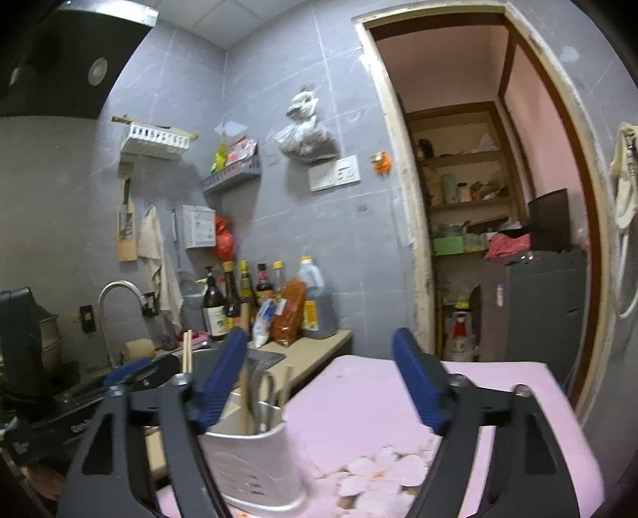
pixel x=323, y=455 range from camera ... 25.2 centimetres
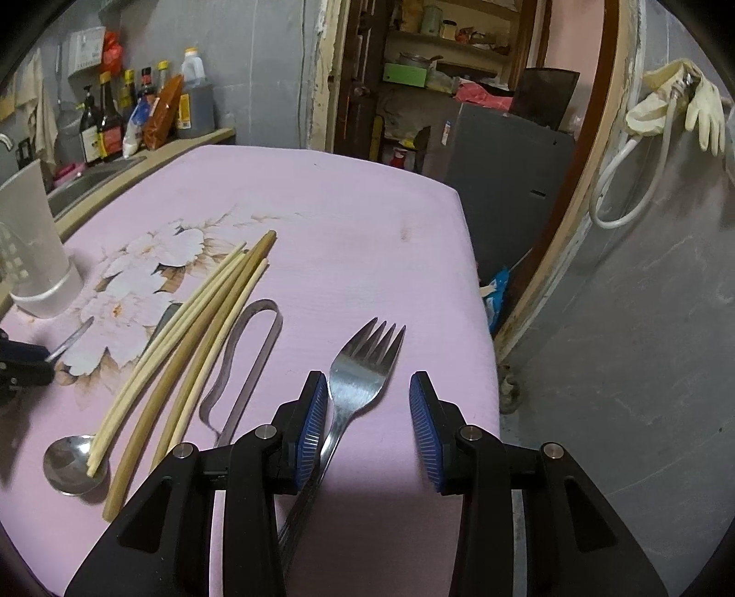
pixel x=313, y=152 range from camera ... 38.2 centimetres
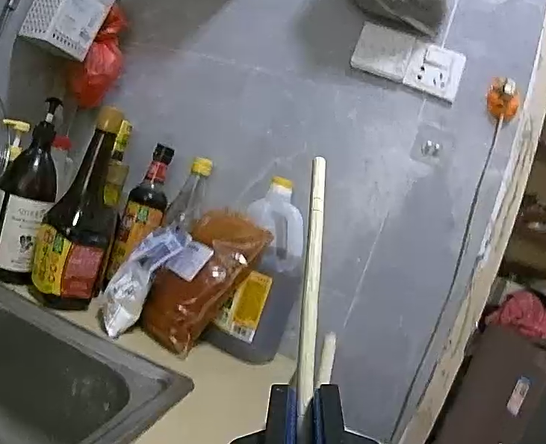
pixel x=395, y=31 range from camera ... 68.3 centimetres
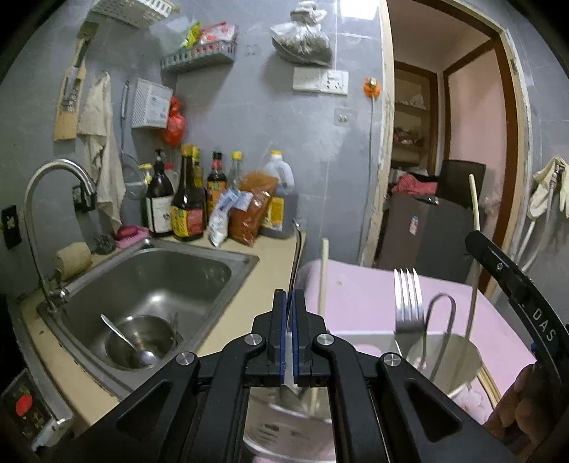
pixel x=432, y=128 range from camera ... 145.8 centimetres
